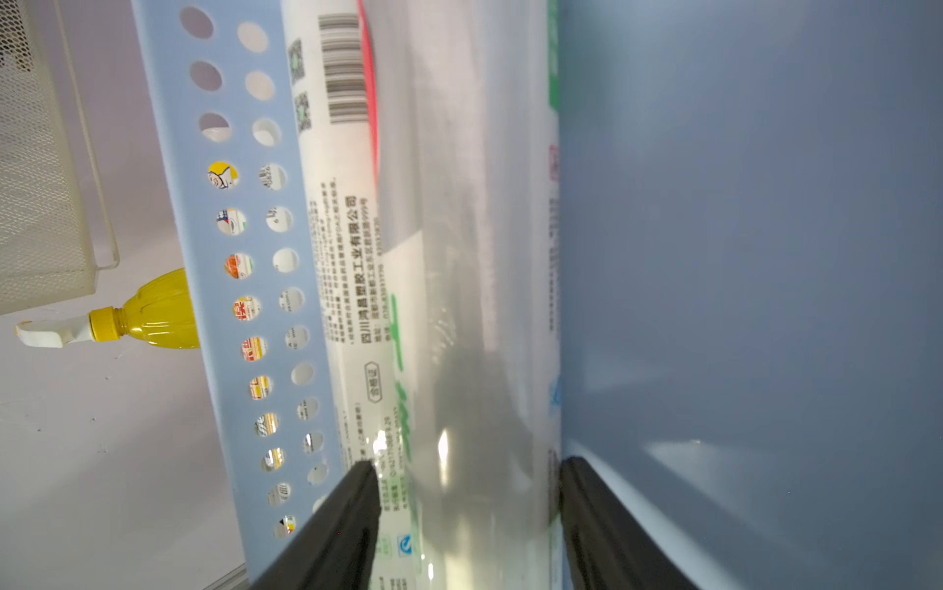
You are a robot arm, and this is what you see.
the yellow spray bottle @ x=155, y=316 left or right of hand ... Left.
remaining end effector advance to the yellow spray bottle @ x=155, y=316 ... 22 cm.
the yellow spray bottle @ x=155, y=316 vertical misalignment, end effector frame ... Down by 8 cm.
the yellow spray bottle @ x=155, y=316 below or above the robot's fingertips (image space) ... Above.
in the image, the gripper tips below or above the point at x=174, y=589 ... Above.
